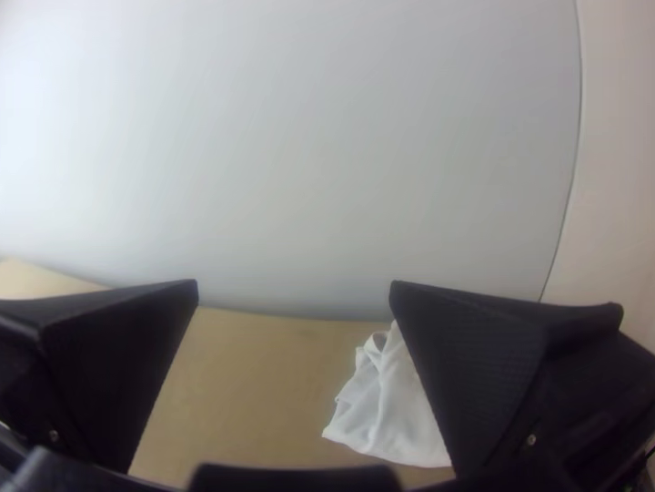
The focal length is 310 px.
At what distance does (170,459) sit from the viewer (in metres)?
0.268

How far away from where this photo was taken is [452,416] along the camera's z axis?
7.5 cm

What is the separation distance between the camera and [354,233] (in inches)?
24.45

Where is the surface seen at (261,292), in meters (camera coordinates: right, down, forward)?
(-0.144, 0.103, 0.677)

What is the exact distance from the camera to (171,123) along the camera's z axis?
535 mm

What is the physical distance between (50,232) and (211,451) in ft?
2.656

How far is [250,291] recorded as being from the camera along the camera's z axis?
67.8cm

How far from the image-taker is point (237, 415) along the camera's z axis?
354mm

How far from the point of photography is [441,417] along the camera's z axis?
80 millimetres

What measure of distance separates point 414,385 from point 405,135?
42.4 cm

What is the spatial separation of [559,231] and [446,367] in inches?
30.48

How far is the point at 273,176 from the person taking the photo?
57.6 centimetres

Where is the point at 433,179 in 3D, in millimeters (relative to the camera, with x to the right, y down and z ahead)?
(209, -124, 577)

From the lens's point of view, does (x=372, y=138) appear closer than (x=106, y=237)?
Yes

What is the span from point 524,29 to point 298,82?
0.504m

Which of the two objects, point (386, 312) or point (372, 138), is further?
point (386, 312)
